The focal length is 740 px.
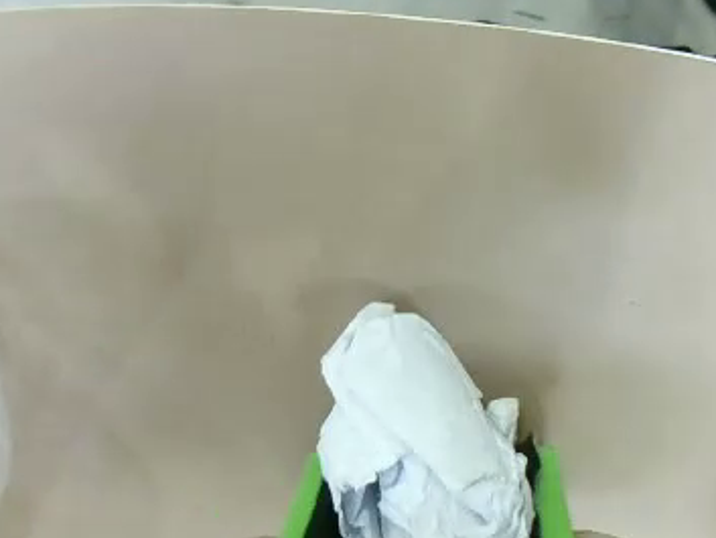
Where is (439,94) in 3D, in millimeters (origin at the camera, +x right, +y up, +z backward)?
(14, 30, -125)

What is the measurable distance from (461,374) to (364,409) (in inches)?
0.72

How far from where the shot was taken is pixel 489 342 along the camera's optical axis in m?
0.141

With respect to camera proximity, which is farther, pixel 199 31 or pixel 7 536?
pixel 7 536

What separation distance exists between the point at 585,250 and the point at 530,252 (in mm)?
11

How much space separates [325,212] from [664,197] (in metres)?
0.064

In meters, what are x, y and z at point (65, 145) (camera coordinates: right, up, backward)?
(-0.054, 0.023, -0.128)

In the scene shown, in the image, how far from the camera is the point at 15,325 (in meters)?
0.141

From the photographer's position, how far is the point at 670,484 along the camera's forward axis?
0.152 meters

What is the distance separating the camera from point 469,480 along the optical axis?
11.8 cm

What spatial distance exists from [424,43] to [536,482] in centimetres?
8.3

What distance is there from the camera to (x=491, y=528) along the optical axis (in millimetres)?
118

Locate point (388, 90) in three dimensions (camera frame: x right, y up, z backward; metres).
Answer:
(0.005, 0.031, -0.125)

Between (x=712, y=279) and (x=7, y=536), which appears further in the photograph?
(x=7, y=536)

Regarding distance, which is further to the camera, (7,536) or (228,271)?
(7,536)

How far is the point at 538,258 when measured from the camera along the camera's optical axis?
13.5 cm

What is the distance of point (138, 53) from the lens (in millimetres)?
123

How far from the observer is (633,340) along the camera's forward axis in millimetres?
140

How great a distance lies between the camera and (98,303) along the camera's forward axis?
0.139 m
